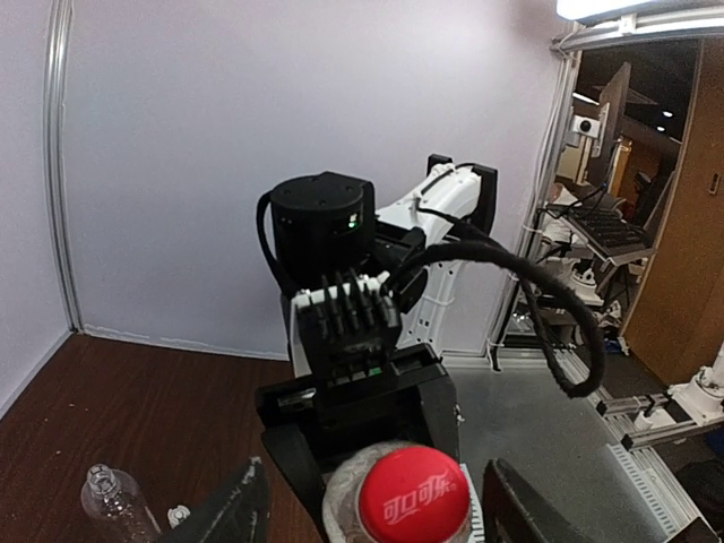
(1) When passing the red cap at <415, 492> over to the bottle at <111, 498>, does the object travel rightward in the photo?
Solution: no
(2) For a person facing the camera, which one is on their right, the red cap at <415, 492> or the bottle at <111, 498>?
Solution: the bottle
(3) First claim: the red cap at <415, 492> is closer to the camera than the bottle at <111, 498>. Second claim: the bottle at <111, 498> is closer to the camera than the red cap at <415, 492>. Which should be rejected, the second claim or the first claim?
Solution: the second claim
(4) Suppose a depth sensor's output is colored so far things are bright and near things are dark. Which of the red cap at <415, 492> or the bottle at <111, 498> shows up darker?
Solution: the red cap
